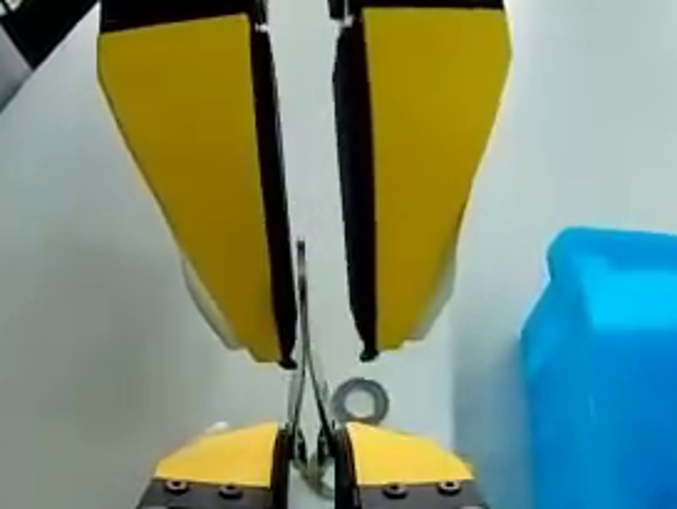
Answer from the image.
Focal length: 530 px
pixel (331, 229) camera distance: 22 cm.
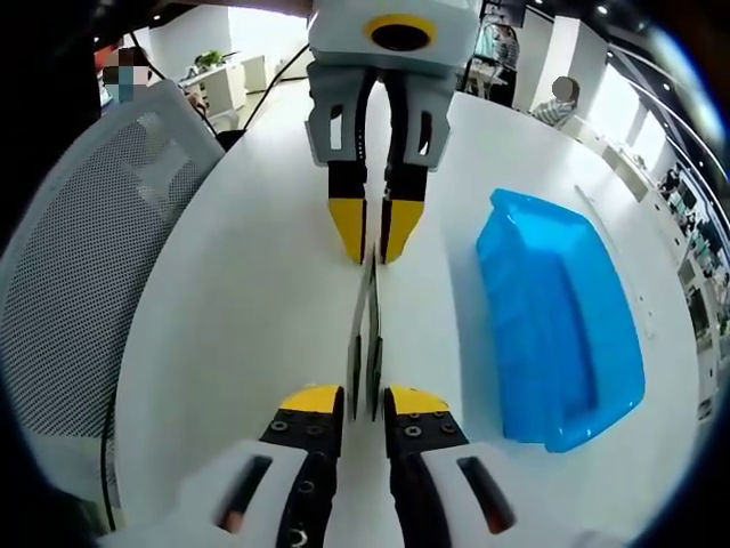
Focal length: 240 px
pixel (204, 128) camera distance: 22 cm.
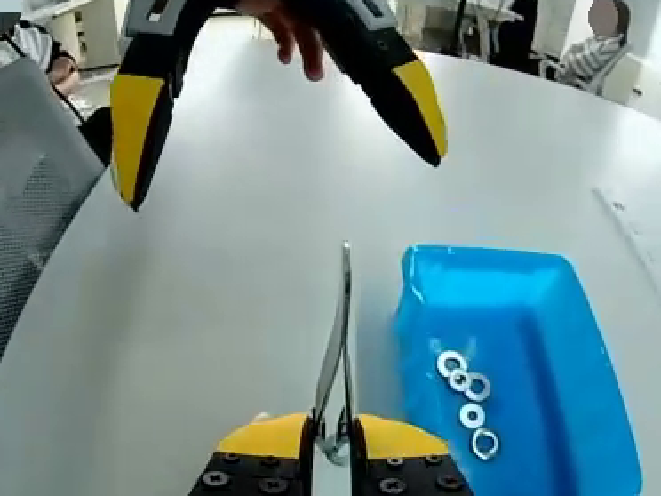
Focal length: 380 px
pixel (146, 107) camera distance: 12 cm.
